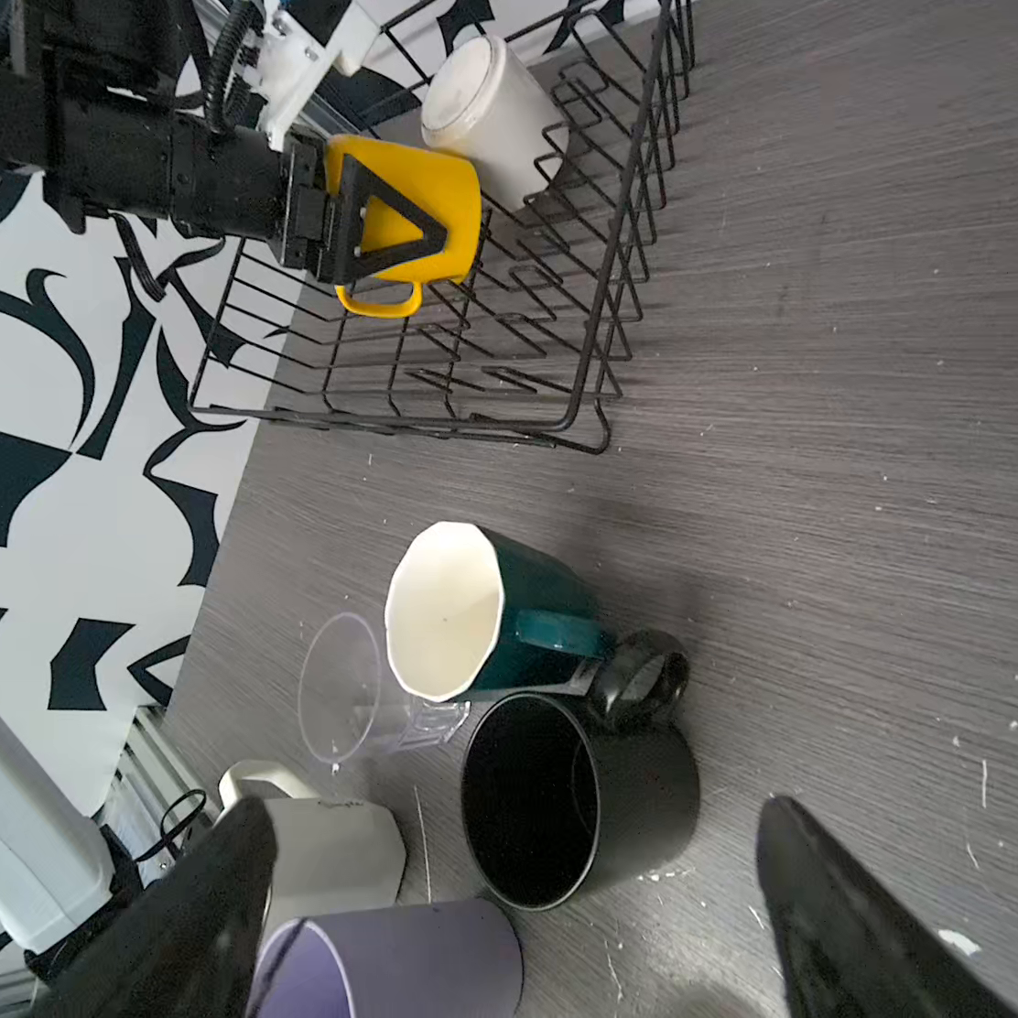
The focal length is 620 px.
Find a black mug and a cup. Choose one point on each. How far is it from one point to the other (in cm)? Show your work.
Black mug: at (535, 791), depth ~ 32.4 cm
Cup: at (523, 645), depth ~ 29.9 cm
Difference in the image plane ~ 7.8 cm
Depth difference = 32.4 - 29.9 = 2.5 cm
Total distance = sqrt(difference in the image plane**2 + depth difference**2) = sqrt(7.8**2 + 2.5**2) = 8.2 cm
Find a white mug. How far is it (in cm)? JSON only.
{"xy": [340, 844], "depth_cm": 38.1}
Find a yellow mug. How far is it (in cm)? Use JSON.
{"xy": [431, 177], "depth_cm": 39.6}
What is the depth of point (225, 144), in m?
0.334
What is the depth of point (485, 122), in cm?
40.8
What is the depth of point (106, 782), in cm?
71.0
